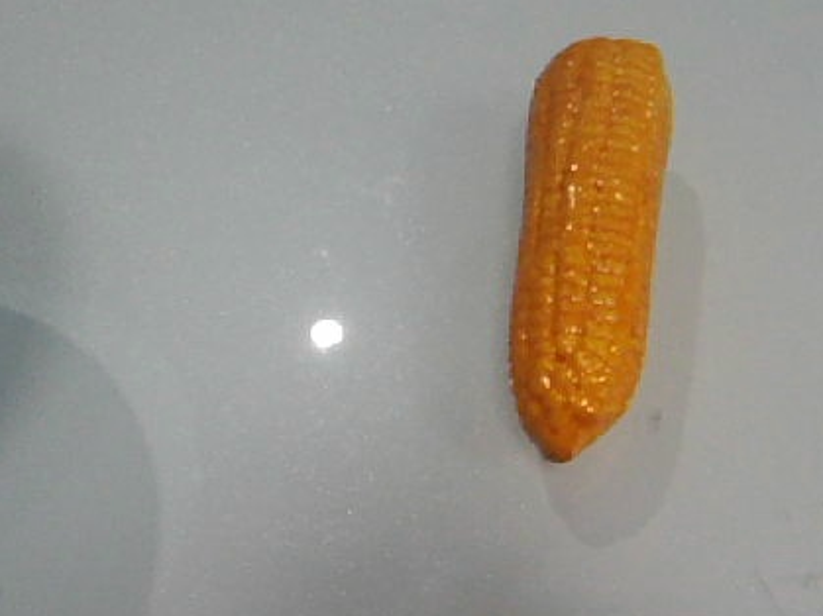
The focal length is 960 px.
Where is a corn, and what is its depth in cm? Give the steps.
Pixel: (588, 240)
Opposite edges: (519, 242), (654, 256)
Span in the image = sqrt((654 - 519)**2 + (256 - 242)**2) = 136 px
Actual span ~ 3.8 cm
Distance = focal length * actual span / span in the image = 960 * 3.8 / 136 = 26.8 cm
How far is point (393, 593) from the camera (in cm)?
27.1
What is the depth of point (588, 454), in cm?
28.4
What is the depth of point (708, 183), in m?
0.322
